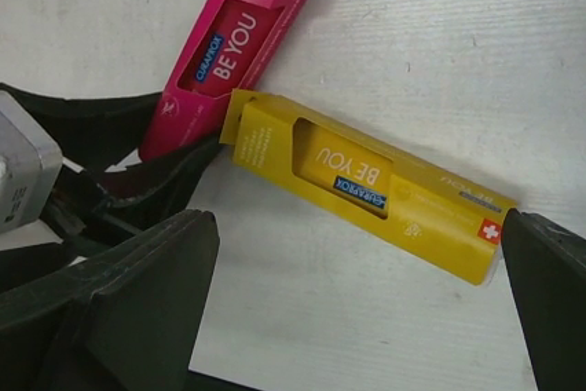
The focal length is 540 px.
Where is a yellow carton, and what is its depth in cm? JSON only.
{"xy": [425, 209], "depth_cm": 27.1}
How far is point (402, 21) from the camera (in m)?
0.299
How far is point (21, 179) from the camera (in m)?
0.194
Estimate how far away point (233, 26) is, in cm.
31.2
